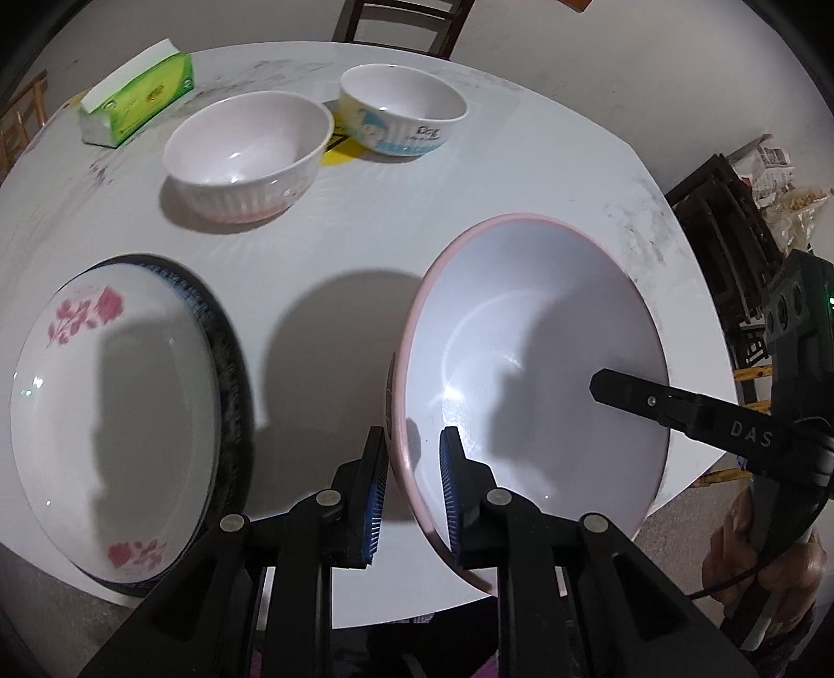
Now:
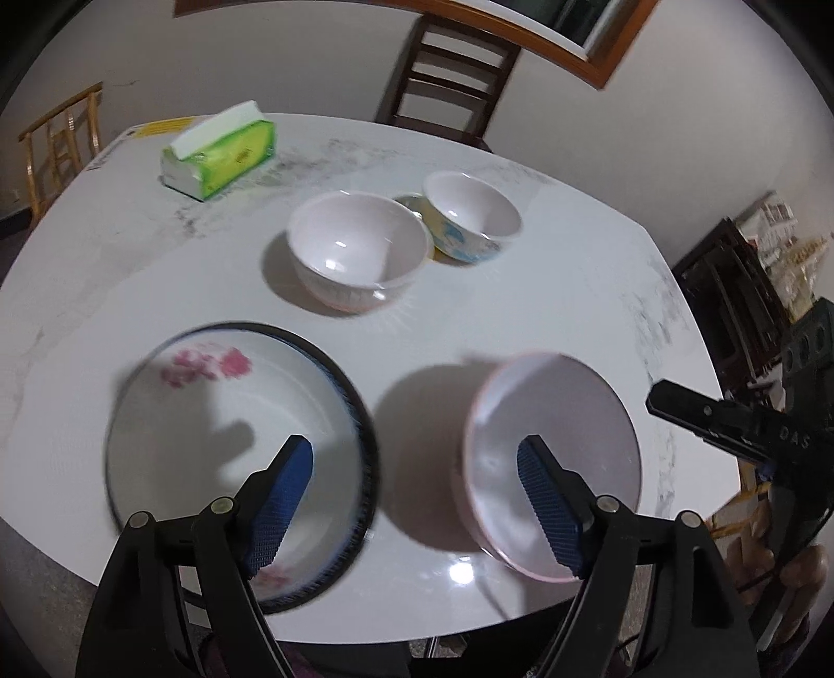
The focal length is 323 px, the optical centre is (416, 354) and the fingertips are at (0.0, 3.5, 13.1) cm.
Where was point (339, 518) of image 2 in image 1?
[197, 482]
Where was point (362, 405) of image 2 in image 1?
[230, 330]
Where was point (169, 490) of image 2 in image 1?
[64, 459]
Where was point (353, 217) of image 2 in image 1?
[243, 119]
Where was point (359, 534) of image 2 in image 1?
[232, 497]
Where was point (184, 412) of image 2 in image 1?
[72, 369]
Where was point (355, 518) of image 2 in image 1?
[214, 480]
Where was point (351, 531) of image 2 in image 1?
[209, 496]
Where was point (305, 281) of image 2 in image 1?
[187, 198]
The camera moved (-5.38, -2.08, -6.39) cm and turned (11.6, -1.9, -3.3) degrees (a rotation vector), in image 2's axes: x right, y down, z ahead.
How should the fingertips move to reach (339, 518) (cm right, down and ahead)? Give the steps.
Match in image 1: (197, 482)
Lens distortion: too large to triangulate
Estimated depth: about 17.6 cm
Right of the camera: about -4.7 cm
Down from the camera: about 10.1 cm
From the fingertips = (right, down, depth) - fingertips = (-4.7, 10.1, 17.6) - (0.0, 3.5, 13.1) = (-4.7, 6.6, 4.5) cm
Is that point where the fingertips would close? no
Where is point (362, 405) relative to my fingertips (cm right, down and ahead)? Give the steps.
Match in image 1: (230, 330)
Lens distortion: too large to triangulate
Estimated depth: about 21.1 cm
Right of the camera = (x - centre x) * depth / focal length = (362 - 416) * 21.1 / 323 = -3.5 cm
Down from the camera = (y - centre y) * depth / focal length = (405 - 354) * 21.1 / 323 = 3.3 cm
From the fingertips = (right, down, depth) - fingertips = (-3.5, 3.3, 21.1) - (0.0, 3.5, 13.1) = (-3.5, -0.2, 8.0) cm
Is that point where the fingertips would close? no
